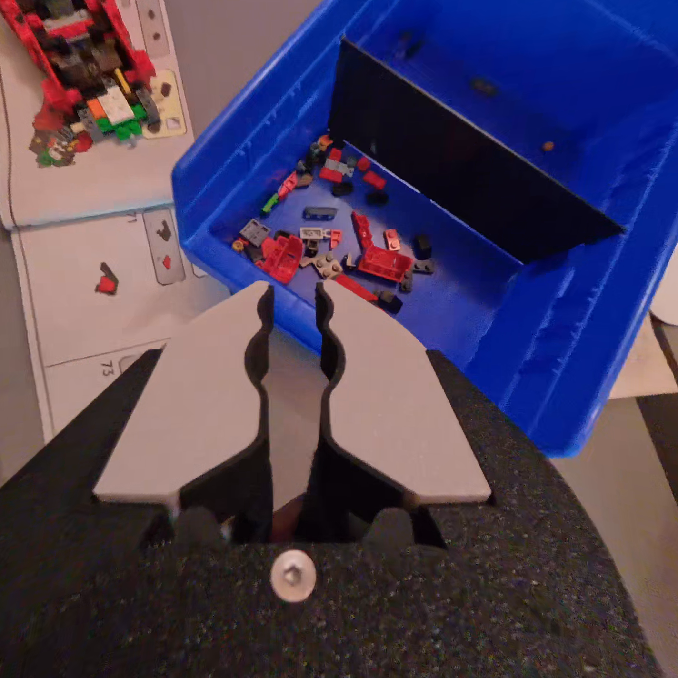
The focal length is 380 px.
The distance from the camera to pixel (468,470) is 71 millimeters.
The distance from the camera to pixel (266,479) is 242 millimeters.
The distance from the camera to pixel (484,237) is 299 millimeters.
